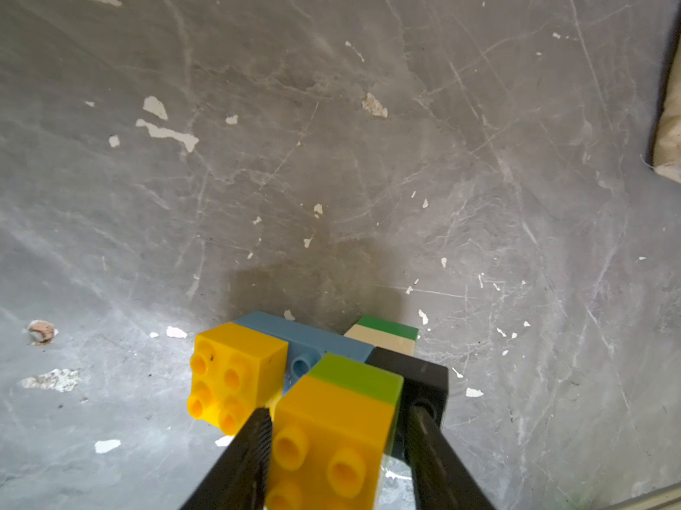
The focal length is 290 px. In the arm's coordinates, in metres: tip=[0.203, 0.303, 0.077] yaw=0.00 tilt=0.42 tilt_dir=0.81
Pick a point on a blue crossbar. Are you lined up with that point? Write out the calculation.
Blue crossbar: pixel (307, 342)
Spot straight below the gripper: (338, 422)
Offset right in the picture: about -0.005 m
Offset up in the picture: about 0.012 m
Picture right, in the arm's axes = (cos(yaw), sin(yaw)) = (cos(0.00), sin(0.00)) = (1.000, 0.000)
Picture up, in the arm's axes = (-sin(yaw), cos(yaw)) = (0.000, 1.000)
Move = offset right * picture right + offset up * picture up = -0.005 * (1.000, 0.000) + 0.012 * (0.000, 1.000) = (-0.005, 0.012) m
New position = tip + move = (0.203, 0.303) + (-0.005, 0.012) = (0.198, 0.315) m
Length of the move = sqrt((-0.005)^2 + 0.012^2) = 0.013 m
Lined up (within 0.02 m)? 0.013 < 0.02, so yes
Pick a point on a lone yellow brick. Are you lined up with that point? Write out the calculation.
Lone yellow brick: pixel (237, 369)
Spot straight below the gripper: (338, 422)
Offset right in the picture: about -0.032 m
Offset up in the picture: about 0.009 m
Picture right, in the arm's axes = (cos(yaw), sin(yaw)) = (cos(0.00), sin(0.00)) = (1.000, 0.000)
Picture up, in the arm's axes = (-sin(yaw), cos(yaw)) = (0.000, 1.000)
Move = offset right * picture right + offset up * picture up = -0.032 * (1.000, 0.000) + 0.009 * (0.000, 1.000) = (-0.032, 0.009) m
New position = tip + move = (0.203, 0.303) + (-0.032, 0.009) = (0.171, 0.312) m
Length of the move = sqrt((-0.032)^2 + 0.009^2) = 0.033 m
Lined up (within 0.02 m)? 0.033 >= 0.02, so no
